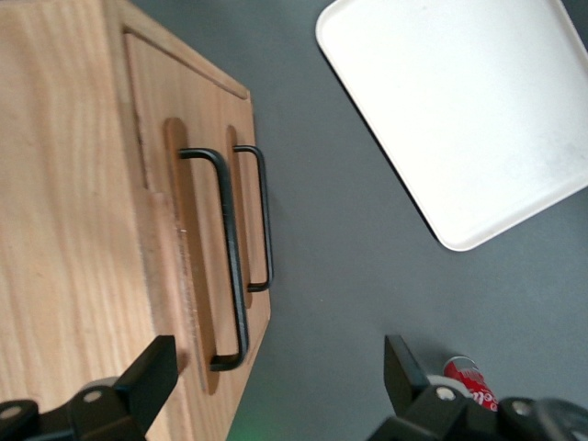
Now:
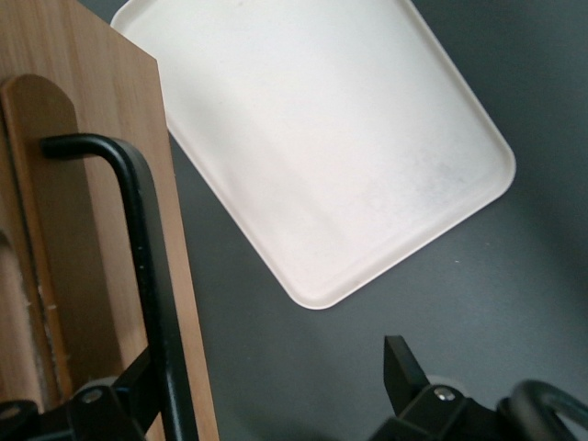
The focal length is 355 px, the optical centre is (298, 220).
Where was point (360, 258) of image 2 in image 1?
[495, 214]
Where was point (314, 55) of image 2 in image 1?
[480, 53]
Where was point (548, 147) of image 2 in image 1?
out of view
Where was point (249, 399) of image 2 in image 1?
[392, 320]
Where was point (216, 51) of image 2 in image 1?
[400, 45]
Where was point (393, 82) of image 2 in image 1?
[540, 78]
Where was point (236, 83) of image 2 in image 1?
[414, 71]
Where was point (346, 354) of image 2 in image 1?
[474, 287]
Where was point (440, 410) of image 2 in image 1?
on the gripper
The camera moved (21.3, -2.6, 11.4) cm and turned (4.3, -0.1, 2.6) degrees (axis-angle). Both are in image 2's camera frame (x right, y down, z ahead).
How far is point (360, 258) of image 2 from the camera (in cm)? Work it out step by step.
In image 1: (495, 214)
Lens distortion: small
With the camera's turn undone = (495, 214) rotated by (-4.3, 0.1, -2.6) degrees = (496, 232)
Disparity in x = 496 - 360 = 136 px
Pixels from centre = 496 - 298 = 198 px
Depth = (focal length × move right - pixels from centre × move ahead) / disparity = (355 × 21.3 - 198 × 11.4) / 136 = (7561.5 - 2257.2) / 136 = 5304.3 / 136 = 39.0 cm
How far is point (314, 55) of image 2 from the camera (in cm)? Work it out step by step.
In image 1: (480, 53)
Lens distortion: small
With the camera's turn undone = (480, 53) rotated by (-4.3, 0.1, -2.6) degrees = (468, 77)
Disparity in x = 468 - 314 = 154 px
Pixels from centre = 468 - 298 = 170 px
Depth = (focal length × move right - pixels from centre × move ahead) / disparity = (355 × 21.3 - 170 × 11.4) / 154 = (7561.5 - 1938) / 154 = 5623.5 / 154 = 36.5 cm
